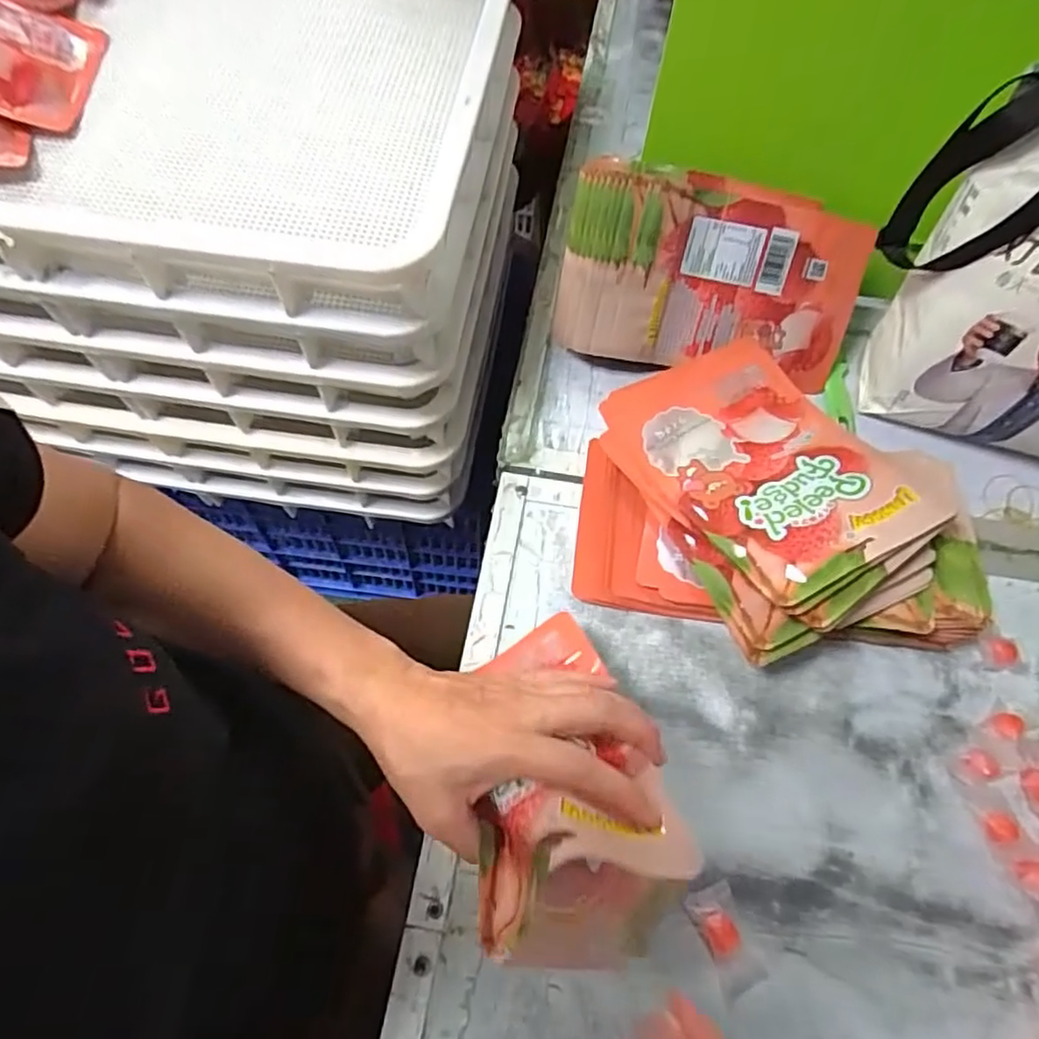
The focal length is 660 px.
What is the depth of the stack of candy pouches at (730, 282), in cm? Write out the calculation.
Edges: (565, 246), (858, 296)
True span ≈ 28.0 cm
Span in the image = √((858 − 565)² + (296 − 246)²) = 297 px
Distance = focal length × true span / span in the image = 660 × 28.0 / 297 = 62.2 cm
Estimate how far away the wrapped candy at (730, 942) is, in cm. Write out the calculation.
Edges: (701, 887), (748, 991)
True span ≈ 7.4 cm
Span in the image = √((748 − 701)² + (991 − 887)²) = 114 px
Distance = focal length × true span / span in the image = 660 × 7.4 / 114 = 42.8 cm
